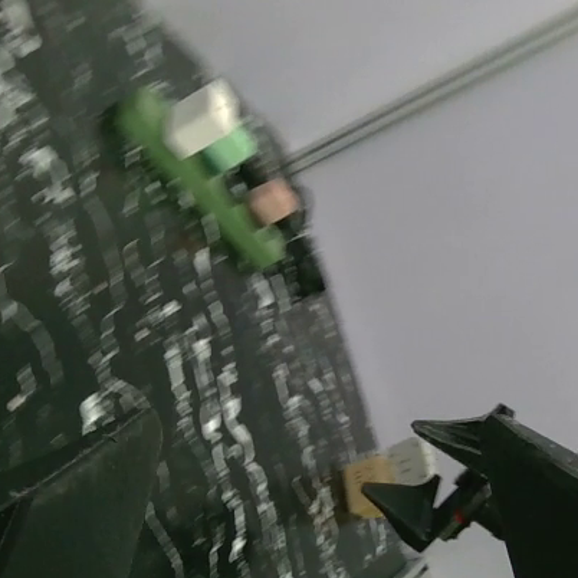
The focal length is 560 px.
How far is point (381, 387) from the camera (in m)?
0.942
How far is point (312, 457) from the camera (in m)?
0.654
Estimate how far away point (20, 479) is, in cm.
9.0
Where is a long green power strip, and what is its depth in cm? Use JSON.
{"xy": [143, 114], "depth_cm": 51.8}
